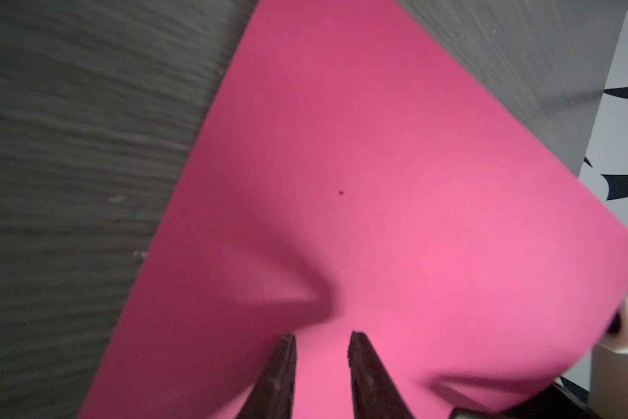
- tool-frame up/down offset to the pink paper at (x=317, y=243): 3.7 cm up
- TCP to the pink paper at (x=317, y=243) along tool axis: 1.4 cm
